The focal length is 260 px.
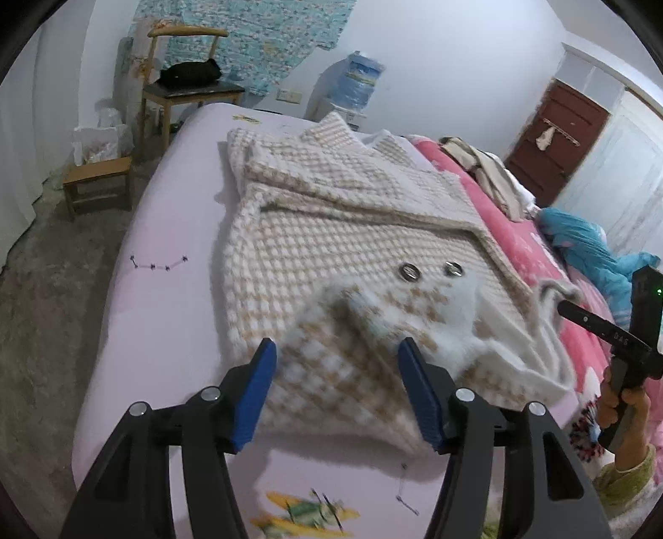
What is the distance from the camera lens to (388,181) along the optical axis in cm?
36.1

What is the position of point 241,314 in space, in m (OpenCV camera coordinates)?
(-0.063, 0.031, 0.173)

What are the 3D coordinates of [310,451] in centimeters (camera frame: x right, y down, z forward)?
(-1.4, 11.9, 14.0)

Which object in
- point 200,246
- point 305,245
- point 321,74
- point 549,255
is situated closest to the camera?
point 200,246

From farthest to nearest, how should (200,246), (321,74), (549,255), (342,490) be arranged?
(321,74)
(549,255)
(200,246)
(342,490)

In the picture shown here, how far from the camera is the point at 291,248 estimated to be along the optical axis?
24.4cm

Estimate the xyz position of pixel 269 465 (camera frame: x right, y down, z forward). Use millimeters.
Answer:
(-39, 122, 125)

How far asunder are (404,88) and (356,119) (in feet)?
1.52

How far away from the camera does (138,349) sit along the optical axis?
138 mm

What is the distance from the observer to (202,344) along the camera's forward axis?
161 mm

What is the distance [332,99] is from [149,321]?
179.4cm

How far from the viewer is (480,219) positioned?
1.397 ft

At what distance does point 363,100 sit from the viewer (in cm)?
147.2

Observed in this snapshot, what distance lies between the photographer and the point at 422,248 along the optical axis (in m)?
0.32

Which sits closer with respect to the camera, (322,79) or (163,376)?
(163,376)

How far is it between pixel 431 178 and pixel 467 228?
0.14 meters

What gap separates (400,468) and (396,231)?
26.0 centimetres

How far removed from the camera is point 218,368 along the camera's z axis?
0.15 metres

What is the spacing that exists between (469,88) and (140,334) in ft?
8.13

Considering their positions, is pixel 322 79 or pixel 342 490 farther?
pixel 322 79

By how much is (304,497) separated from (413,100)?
2140 millimetres

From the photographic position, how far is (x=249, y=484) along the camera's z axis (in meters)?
0.11

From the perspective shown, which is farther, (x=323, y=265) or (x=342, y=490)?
(x=323, y=265)
